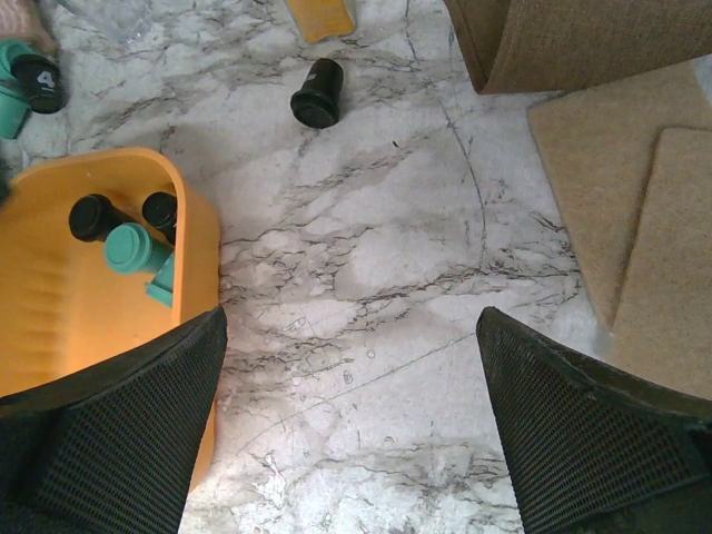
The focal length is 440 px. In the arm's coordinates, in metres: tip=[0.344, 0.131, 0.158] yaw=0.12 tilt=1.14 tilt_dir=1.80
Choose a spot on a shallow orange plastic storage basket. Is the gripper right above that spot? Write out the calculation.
Shallow orange plastic storage basket: at (72, 314)
Going straight down, the gripper lands at: (406, 350)
Error right in the image: about -0.266 m
Error up in the image: about 0.033 m
Image right, in the arm's axes = (cos(yaw), sin(yaw)) = (cos(0.12), sin(0.12)) = (0.993, 0.120)
Image up, in the arm's axes = (-sin(yaw), cos(yaw)) = (-0.120, 0.993)
Move = error right * image right + error up * image up = -0.266 * (0.993, 0.120) + 0.033 * (-0.120, 0.993) = (-0.268, 0.001) m
Goal = tip + move = (0.344, 0.131) + (-0.268, 0.001) = (0.076, 0.132) m
Distance to move = sqrt((-0.268)^2 + 0.001^2) = 0.268 m
Lined up (within 0.02 m)? 0.268 >= 0.02, so no
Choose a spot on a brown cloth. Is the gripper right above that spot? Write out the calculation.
Brown cloth: at (523, 45)
Going straight down, the gripper lands at: (406, 350)
Error right in the image: about 0.085 m
Error up in the image: about 0.175 m
Image right, in the arm's axes = (cos(yaw), sin(yaw)) = (cos(0.12), sin(0.12)) = (0.993, 0.120)
Image up, in the arm's axes = (-sin(yaw), cos(yaw)) = (-0.120, 0.993)
Move = error right * image right + error up * image up = 0.085 * (0.993, 0.120) + 0.175 * (-0.120, 0.993) = (0.063, 0.184) m
Goal = tip + move = (0.344, 0.131) + (0.063, 0.184) = (0.407, 0.315) m
Distance to move = sqrt(0.063^2 + 0.184^2) = 0.194 m
Lined up (within 0.02 m)? 0.194 >= 0.02, so no
